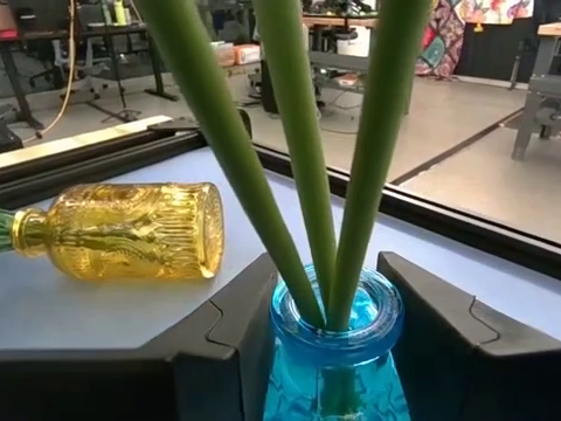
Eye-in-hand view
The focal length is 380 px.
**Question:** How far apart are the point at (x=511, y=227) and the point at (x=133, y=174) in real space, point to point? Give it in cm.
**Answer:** 36.5 centimetres

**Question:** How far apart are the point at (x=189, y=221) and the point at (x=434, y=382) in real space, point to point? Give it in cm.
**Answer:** 18.2 centimetres

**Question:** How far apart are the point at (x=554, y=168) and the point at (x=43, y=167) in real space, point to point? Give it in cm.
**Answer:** 268.4 centimetres

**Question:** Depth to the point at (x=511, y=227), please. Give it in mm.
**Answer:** 263 millimetres

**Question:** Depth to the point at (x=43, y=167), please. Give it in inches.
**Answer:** 16.4 inches

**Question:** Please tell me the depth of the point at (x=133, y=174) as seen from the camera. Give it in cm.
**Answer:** 42.4 centimetres

